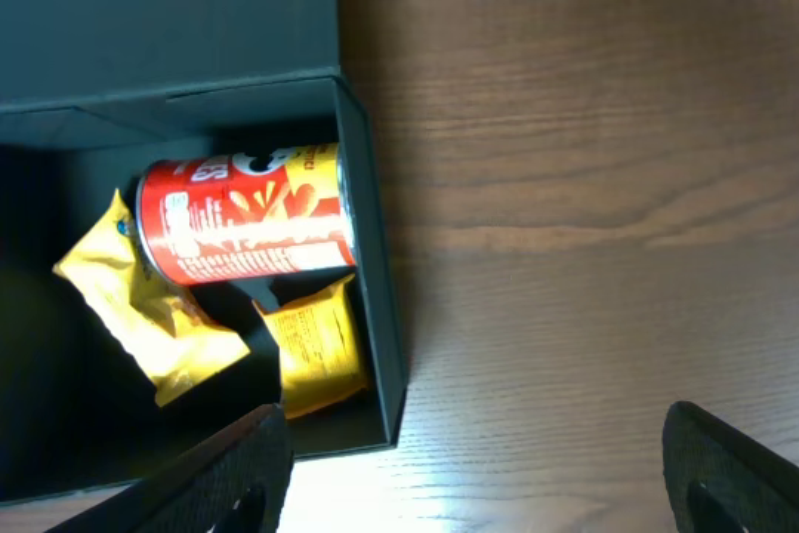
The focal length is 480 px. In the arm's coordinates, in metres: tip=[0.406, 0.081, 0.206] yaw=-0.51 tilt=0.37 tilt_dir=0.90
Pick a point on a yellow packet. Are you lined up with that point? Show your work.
Yellow packet: at (182, 348)
Spot straight below the gripper: (449, 298)
Offset right in the picture: about -0.145 m
Offset up in the picture: about -0.021 m
Picture right, in the arm's axes = (cos(yaw), sin(yaw)) = (cos(-0.51), sin(-0.51)) = (0.873, -0.488)
Picture up, in the arm's axes = (-sin(yaw), cos(yaw)) = (0.488, 0.873)
Move = offset right * picture right + offset up * picture up = -0.145 * (0.873, -0.488) + (-0.021) * (0.488, 0.873) = (-0.137, 0.052) m
Goal = tip + move = (0.406, 0.081) + (-0.137, 0.052) = (0.269, 0.133) m
Length of the move = sqrt((-0.137)^2 + 0.052^2) = 0.147 m
Lined up (within 0.02 m)? 0.147 >= 0.02, so no
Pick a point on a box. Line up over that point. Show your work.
Box: at (172, 79)
Spot straight below the gripper: (449, 298)
Offset right in the picture: about -0.123 m
Offset up in the picture: about 0.108 m
Picture right, in the arm's axes = (cos(yaw), sin(yaw)) = (cos(-0.51), sin(-0.51)) = (0.873, -0.488)
Picture up, in the arm's axes = (-sin(yaw), cos(yaw)) = (0.488, 0.873)
Move = offset right * picture right + offset up * picture up = -0.123 * (0.873, -0.488) + 0.108 * (0.488, 0.873) = (-0.055, 0.154) m
Goal = tip + move = (0.406, 0.081) + (-0.055, 0.154) = (0.351, 0.235) m
Length of the move = sqrt((-0.055)^2 + 0.154^2) = 0.164 m
Lined up already (within 0.02 m)? 0.164 >= 0.02, so no
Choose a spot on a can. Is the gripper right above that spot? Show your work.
Can: at (241, 213)
Spot straight below the gripper: (449, 298)
Offset right in the picture: about -0.094 m
Offset up in the picture: about 0.049 m
Picture right, in the arm's axes = (cos(yaw), sin(yaw)) = (cos(-0.51), sin(-0.51)) = (0.873, -0.488)
Picture up, in the arm's axes = (-sin(yaw), cos(yaw)) = (0.488, 0.873)
Move = offset right * picture right + offset up * picture up = -0.094 * (0.873, -0.488) + 0.049 * (0.488, 0.873) = (-0.058, 0.089) m
Goal = tip + move = (0.406, 0.081) + (-0.058, 0.089) = (0.348, 0.170) m
Length of the move = sqrt((-0.058)^2 + 0.089^2) = 0.106 m
Lined up (within 0.02 m)? 0.106 >= 0.02, so no
